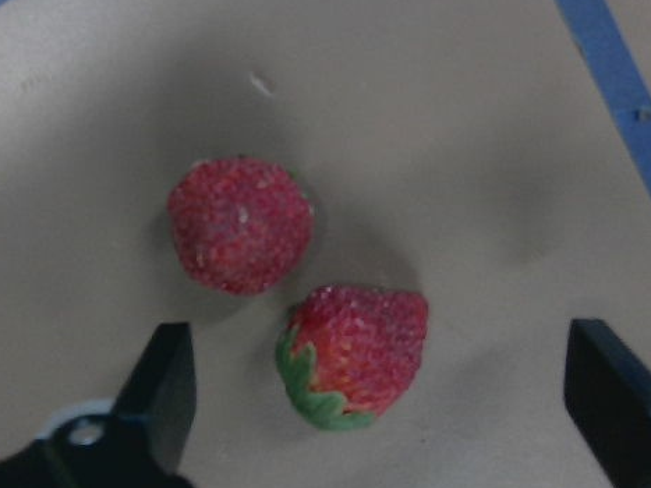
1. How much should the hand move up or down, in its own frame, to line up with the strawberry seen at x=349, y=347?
1.0cm up.
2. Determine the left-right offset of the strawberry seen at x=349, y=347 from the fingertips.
0.7cm to the left.
